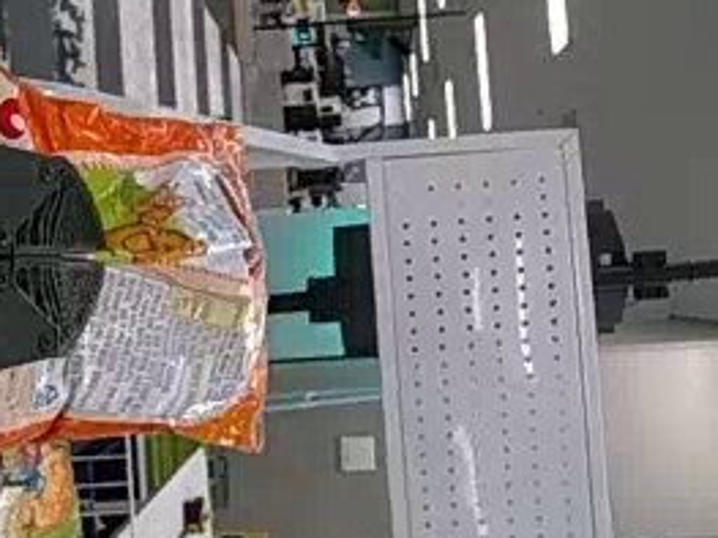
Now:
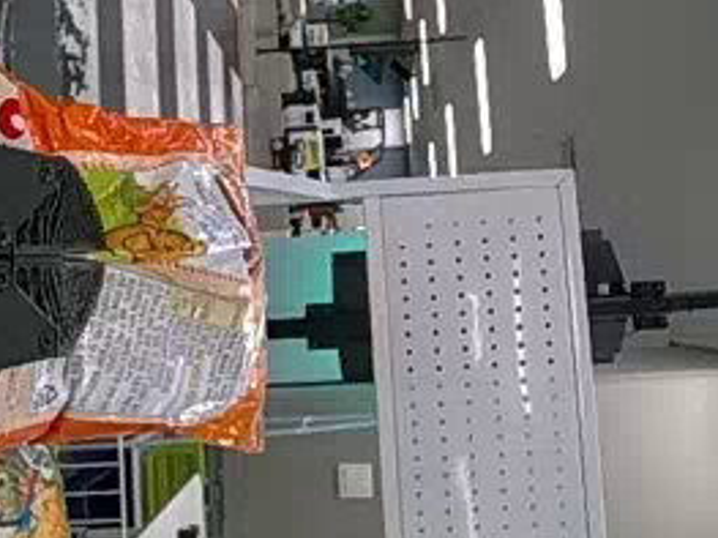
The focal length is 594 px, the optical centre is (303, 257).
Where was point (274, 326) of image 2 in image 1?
[275, 302]
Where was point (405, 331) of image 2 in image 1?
[408, 295]
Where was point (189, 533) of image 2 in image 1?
[195, 505]
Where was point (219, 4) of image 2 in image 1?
out of view
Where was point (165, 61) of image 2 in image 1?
[161, 39]
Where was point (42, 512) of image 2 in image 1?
[49, 473]
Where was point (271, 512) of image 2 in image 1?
[275, 485]
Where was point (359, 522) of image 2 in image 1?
[361, 495]
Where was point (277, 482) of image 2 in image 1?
[280, 456]
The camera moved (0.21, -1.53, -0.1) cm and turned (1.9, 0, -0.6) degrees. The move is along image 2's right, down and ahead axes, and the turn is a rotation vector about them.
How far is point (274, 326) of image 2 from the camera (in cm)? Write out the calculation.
Same point in image 1: (275, 302)
Lens distortion: small
With the camera's turn undone = (275, 302) rotated by (-1.9, 0, 0.6) degrees = (274, 322)
Shift in y = 322 - 326 = -4 px, too small to triangulate
Depth ≈ 144.9 cm
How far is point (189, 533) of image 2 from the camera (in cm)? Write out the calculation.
Same point in image 1: (195, 505)
Lens distortion: small
With the camera's turn undone = (195, 505) rotated by (-1.9, 0, 0.6) degrees = (191, 527)
Shift in y = 527 - 533 = -6 px, too small to triangulate
Depth ≈ 132.2 cm
